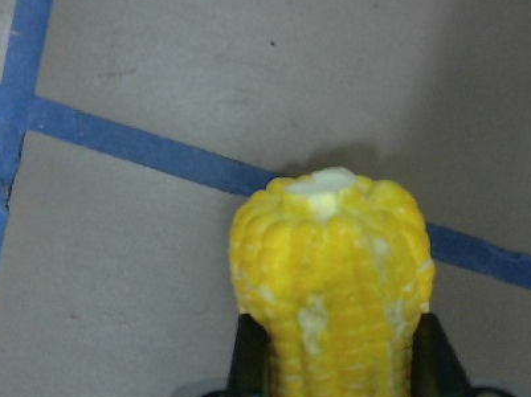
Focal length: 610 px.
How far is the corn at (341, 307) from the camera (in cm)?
13.9
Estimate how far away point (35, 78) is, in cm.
17.0
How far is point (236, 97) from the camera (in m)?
0.168
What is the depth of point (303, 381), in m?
0.124
